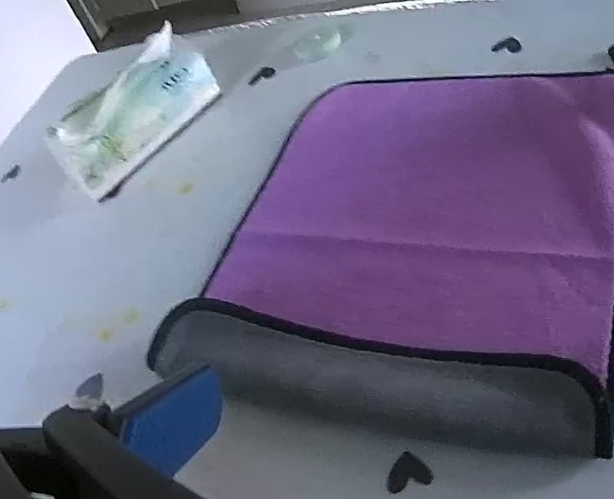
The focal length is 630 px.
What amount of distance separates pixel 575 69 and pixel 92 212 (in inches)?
18.78

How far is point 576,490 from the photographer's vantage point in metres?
0.285

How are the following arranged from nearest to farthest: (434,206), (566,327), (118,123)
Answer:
(566,327) < (434,206) < (118,123)

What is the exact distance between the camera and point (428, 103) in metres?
0.518

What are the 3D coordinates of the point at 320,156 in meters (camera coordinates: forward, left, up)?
(0.525, -0.011, 0.078)

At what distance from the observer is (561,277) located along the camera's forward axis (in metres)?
0.364

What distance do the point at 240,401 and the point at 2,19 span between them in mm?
1183

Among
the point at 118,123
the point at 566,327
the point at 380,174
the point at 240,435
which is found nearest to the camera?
the point at 566,327

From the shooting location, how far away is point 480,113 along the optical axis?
0.484 m

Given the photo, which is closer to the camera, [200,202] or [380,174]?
[380,174]

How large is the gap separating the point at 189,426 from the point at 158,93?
0.542m

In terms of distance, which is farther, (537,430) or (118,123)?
(118,123)

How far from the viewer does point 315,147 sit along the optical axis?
537 millimetres

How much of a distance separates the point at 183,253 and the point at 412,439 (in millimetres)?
261

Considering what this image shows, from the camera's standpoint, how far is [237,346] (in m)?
0.402

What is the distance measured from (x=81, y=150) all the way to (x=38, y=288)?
0.138 m

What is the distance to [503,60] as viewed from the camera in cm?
52.8

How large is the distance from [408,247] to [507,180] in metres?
0.087

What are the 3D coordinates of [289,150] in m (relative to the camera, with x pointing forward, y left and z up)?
(0.547, 0.016, 0.086)

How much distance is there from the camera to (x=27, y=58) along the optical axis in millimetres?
1285

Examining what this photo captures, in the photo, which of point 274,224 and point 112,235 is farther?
point 112,235

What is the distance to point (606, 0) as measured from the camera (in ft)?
1.759

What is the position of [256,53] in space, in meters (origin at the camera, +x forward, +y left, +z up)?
(0.697, 0.063, 0.221)
